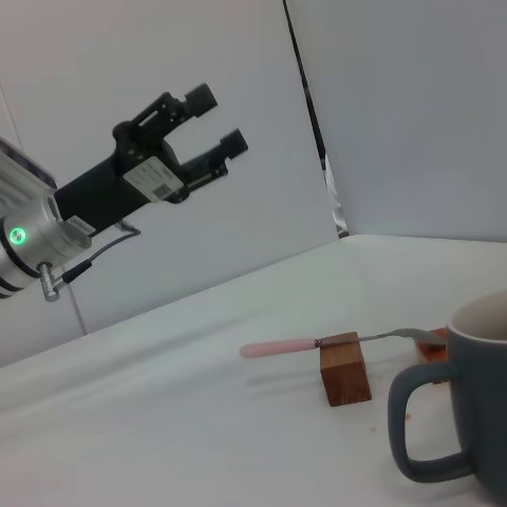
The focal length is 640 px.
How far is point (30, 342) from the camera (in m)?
0.835
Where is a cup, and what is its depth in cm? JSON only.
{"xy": [496, 369], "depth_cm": 27.6}
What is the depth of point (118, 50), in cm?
82.8
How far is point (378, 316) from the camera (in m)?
0.611
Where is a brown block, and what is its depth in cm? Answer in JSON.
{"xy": [341, 361], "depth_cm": 44.7}
